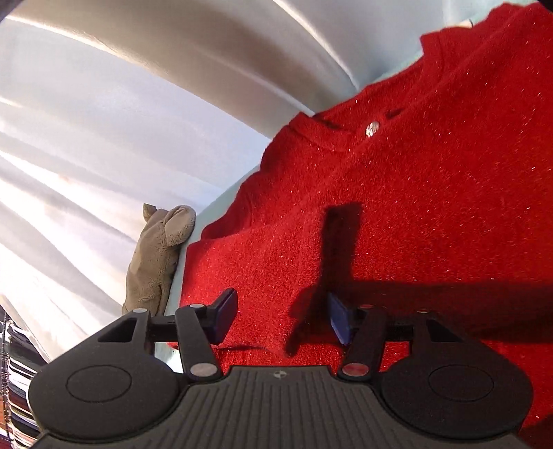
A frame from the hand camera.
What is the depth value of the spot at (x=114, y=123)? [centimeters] 32.1 cm
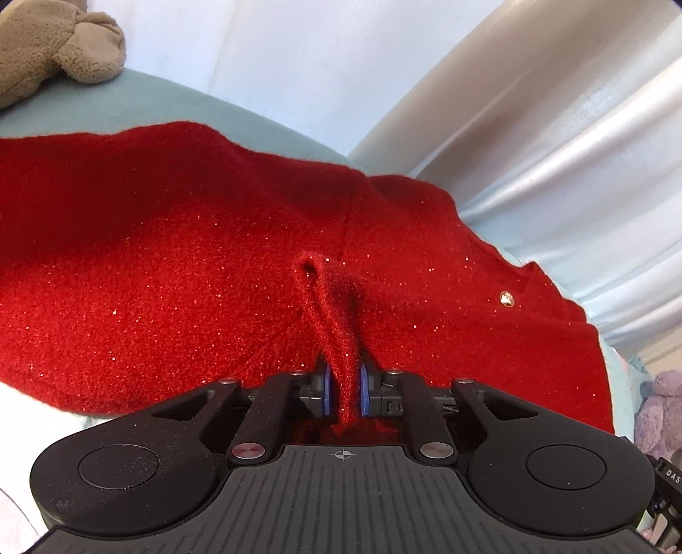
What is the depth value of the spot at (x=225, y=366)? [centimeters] 12.8 cm
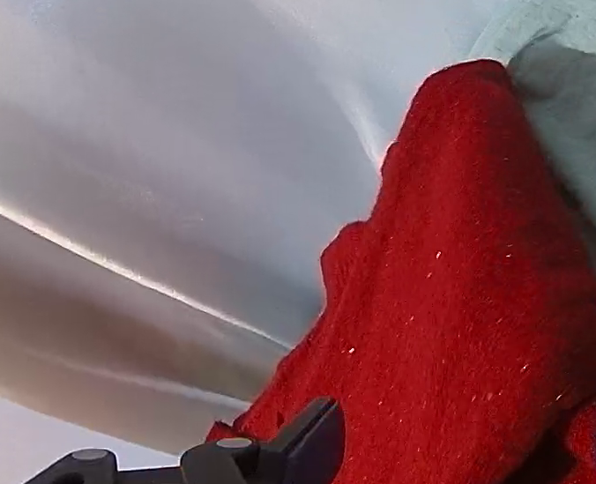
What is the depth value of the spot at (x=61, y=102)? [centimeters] 39.6 cm
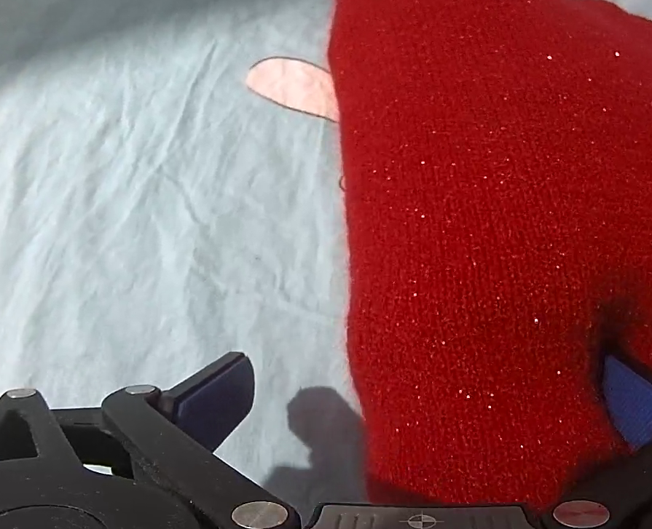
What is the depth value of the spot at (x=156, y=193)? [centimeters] 22.5 cm
